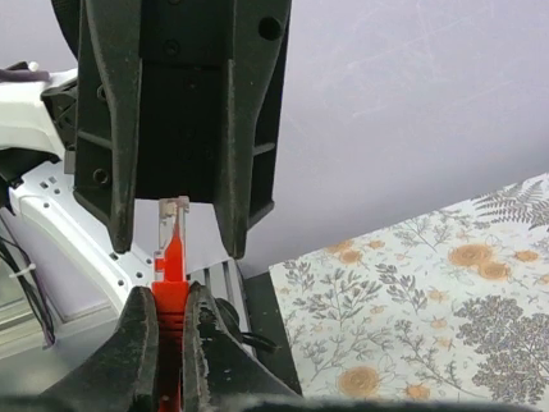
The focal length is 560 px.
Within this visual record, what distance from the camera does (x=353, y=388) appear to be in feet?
1.781

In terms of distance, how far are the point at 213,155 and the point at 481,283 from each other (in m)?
0.490

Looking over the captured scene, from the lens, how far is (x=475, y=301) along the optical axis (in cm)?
60.5

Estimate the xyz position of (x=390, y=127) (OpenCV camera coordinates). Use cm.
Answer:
(15.0, -10.4, 78.2)

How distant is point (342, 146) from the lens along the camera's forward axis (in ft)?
2.567

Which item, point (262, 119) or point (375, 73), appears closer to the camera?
point (262, 119)

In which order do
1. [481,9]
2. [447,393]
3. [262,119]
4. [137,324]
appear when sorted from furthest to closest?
[481,9] > [447,393] > [262,119] > [137,324]

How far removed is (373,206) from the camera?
827 millimetres

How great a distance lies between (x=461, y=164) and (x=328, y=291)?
0.278 metres

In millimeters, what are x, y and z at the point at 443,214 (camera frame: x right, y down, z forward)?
(214, 12, 769)

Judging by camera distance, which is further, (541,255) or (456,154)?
(456,154)

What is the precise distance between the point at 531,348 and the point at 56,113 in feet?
1.483

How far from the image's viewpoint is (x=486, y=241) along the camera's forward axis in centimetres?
69.1

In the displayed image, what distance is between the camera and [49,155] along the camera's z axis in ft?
1.718

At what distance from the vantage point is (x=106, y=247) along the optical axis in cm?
49.2

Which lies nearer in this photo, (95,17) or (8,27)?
(95,17)

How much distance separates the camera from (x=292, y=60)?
0.726 meters

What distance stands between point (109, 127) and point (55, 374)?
0.612 m

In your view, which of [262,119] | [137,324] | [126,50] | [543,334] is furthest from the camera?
[543,334]

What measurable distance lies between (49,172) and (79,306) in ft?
1.174

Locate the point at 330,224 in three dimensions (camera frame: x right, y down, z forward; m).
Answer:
(0.077, 0.028, 0.828)

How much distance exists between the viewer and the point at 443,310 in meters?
0.607

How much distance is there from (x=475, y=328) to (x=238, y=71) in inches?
18.78
